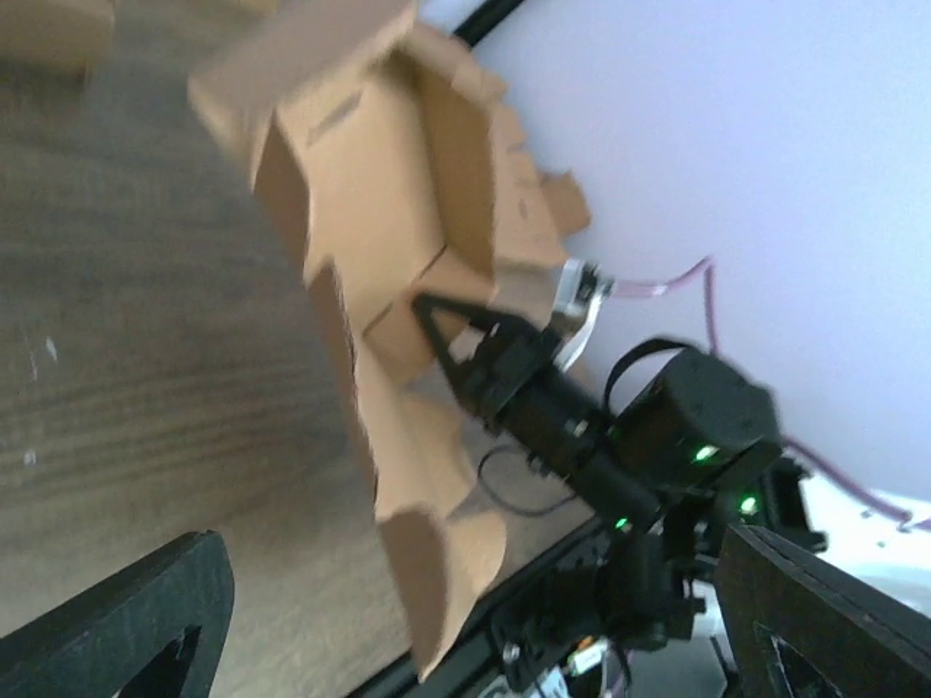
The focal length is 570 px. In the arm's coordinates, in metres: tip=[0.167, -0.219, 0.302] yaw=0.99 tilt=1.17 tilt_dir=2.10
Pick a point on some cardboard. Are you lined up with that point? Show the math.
Cardboard: at (376, 144)
Spot straight below the gripper: (30, 647)
Error right in the picture ≈ 0.028 m
Error up in the picture ≈ 0.210 m
Picture right, in the arm's axes = (cos(yaw), sin(yaw)) = (cos(0.99), sin(0.99)) = (0.549, 0.836)
Picture up, in the arm's axes = (-sin(yaw), cos(yaw)) = (-0.836, 0.549)
Move = error right * picture right + error up * picture up = 0.028 * (0.549, 0.836) + 0.210 * (-0.836, 0.549) = (-0.160, 0.139) m
Target = tip + move = (0.167, -0.219) + (-0.160, 0.139) = (0.007, -0.080) m
Distance to move = sqrt((-0.160)^2 + 0.139^2) = 0.212 m
Lined up (within 0.02 m)? 0.212 >= 0.02, so no
